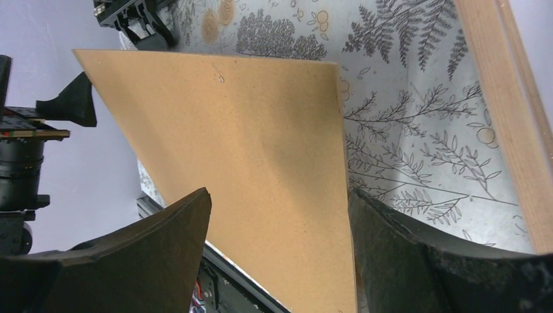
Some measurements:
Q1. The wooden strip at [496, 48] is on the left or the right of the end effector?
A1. Right

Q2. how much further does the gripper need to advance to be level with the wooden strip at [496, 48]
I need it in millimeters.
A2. About 63 millimetres

